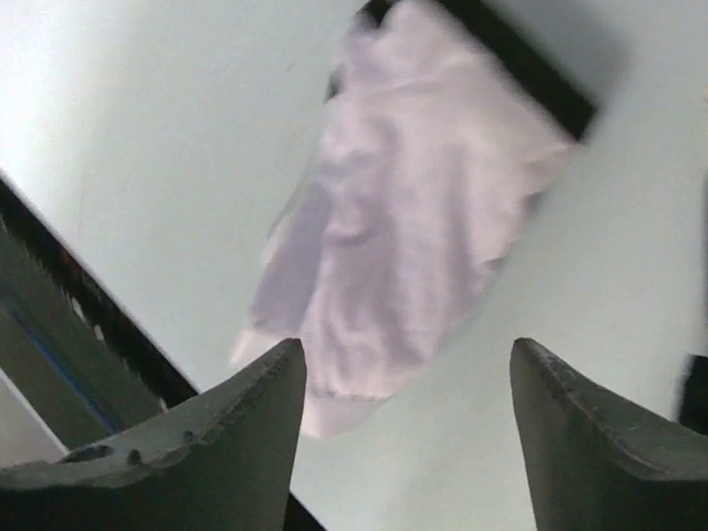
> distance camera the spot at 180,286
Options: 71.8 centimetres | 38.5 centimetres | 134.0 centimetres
38.5 centimetres
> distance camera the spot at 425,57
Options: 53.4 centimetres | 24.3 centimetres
24.3 centimetres
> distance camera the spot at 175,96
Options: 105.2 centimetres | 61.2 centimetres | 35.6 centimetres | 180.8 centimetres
35.6 centimetres
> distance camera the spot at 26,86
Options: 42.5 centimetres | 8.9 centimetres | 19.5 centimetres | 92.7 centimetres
42.5 centimetres
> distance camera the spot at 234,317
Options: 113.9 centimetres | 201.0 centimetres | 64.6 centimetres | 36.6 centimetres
36.6 centimetres
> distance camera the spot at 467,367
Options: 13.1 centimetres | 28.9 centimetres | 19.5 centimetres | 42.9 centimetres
28.9 centimetres
